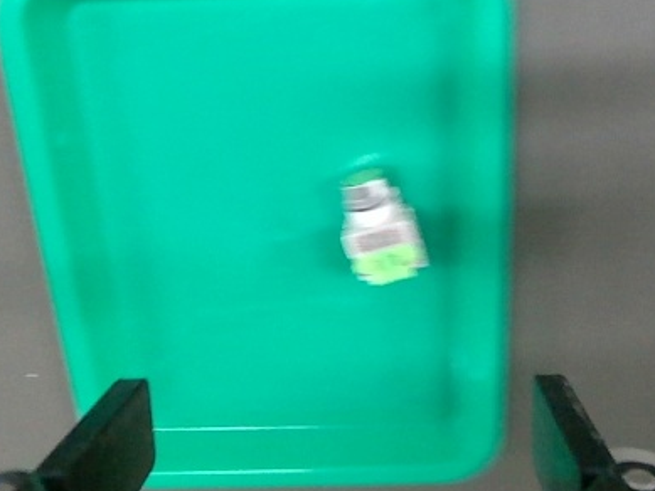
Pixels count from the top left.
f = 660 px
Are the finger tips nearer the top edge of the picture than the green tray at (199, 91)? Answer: no
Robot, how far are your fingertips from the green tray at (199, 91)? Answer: ~25.1 cm
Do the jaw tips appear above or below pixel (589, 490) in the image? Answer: above
